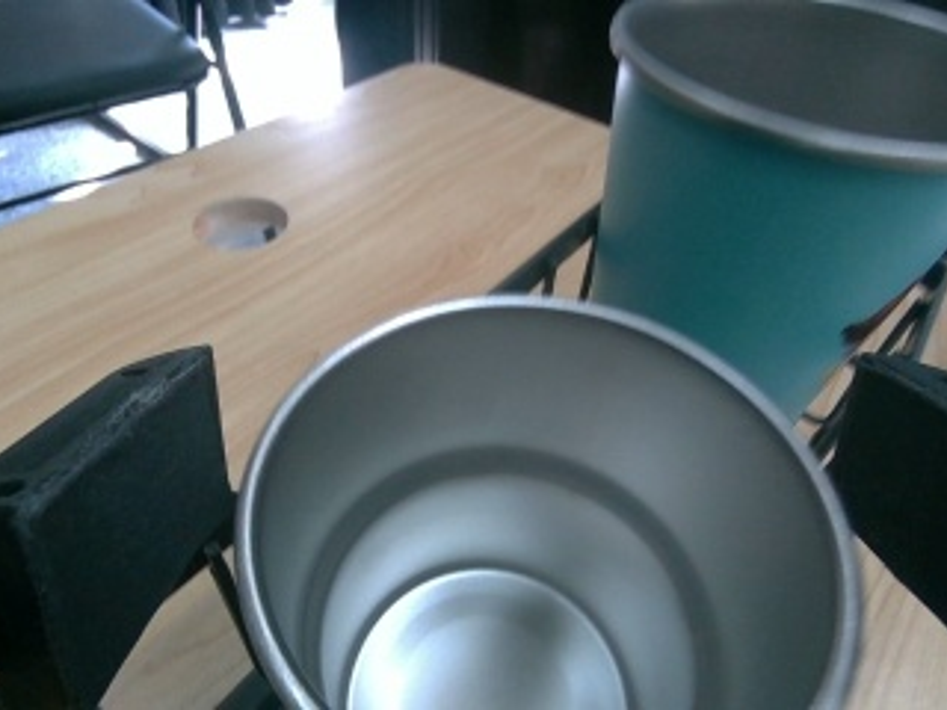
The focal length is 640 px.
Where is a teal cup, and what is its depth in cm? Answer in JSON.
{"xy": [764, 232], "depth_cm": 11.7}
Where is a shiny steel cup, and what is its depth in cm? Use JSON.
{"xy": [543, 533], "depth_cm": 13.3}
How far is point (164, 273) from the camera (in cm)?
30.7
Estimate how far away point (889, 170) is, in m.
0.102
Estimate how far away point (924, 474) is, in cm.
7.5
